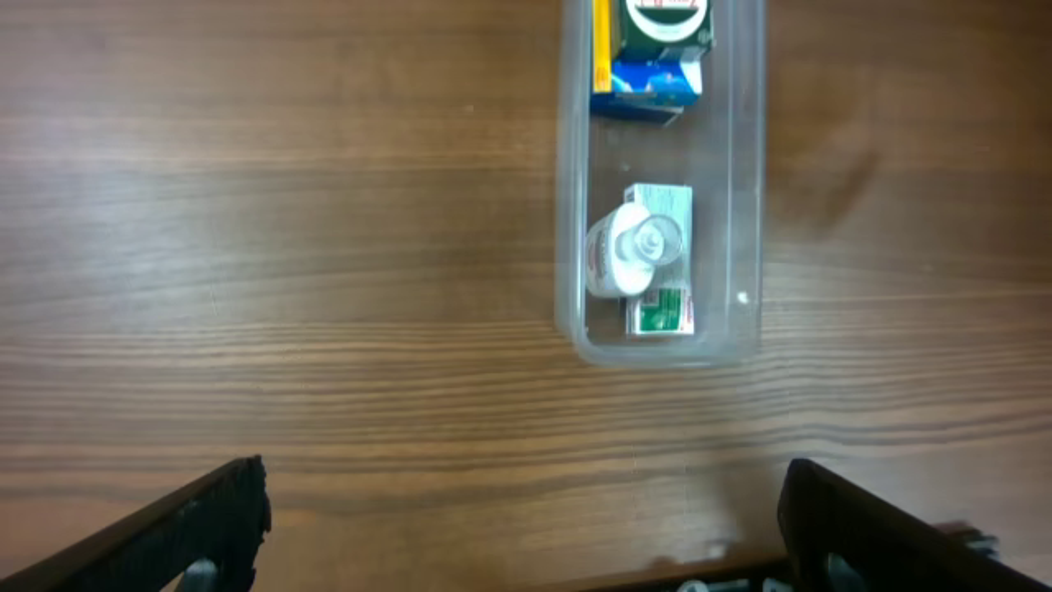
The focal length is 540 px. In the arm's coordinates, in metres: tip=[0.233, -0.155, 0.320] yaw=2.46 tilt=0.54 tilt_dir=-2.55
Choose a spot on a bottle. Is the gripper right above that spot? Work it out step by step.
Bottle: pixel (633, 244)
Spot straight below the gripper: (454, 362)
Offset right in the picture ≈ 0.101 m
Offset up in the picture ≈ 0.078 m
Picture right, in the arm's axes = (cos(yaw), sin(yaw)) = (cos(2.46), sin(2.46)) = (-0.777, 0.630)
Picture up, in the arm's axes = (-sin(yaw), cos(yaw)) = (-0.630, -0.777)
Move = offset right × picture right + offset up × picture up = 0.101 × (-0.777, 0.630) + 0.078 × (-0.630, -0.777) = (-0.128, 0.003) m
Goal = tip + move = (0.233, -0.155) + (-0.128, 0.003) = (0.105, -0.152) m
Length of the move = √((-0.128)² + 0.003²) = 0.128 m
Lined up (within 0.02 m)? 0.128 ≥ 0.02, so no
